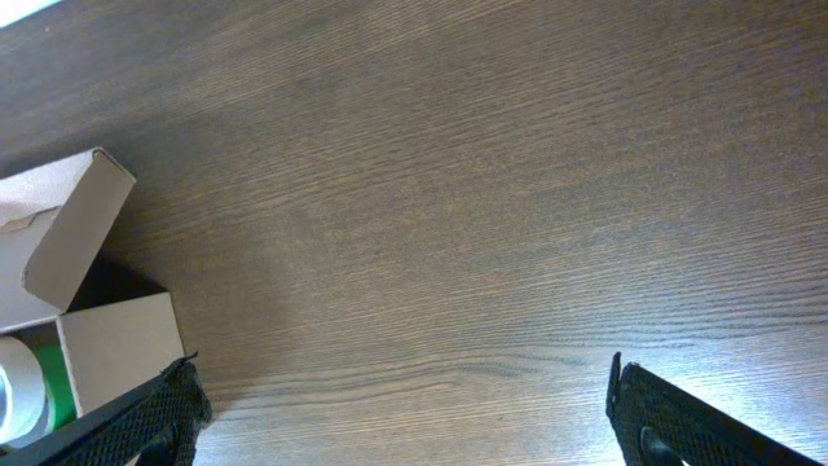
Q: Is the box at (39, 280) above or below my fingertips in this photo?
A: above
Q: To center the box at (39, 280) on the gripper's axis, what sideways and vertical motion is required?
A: 24.6cm left, 7.2cm down
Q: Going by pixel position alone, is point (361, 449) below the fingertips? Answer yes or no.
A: yes
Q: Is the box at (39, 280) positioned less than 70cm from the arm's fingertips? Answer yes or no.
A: yes
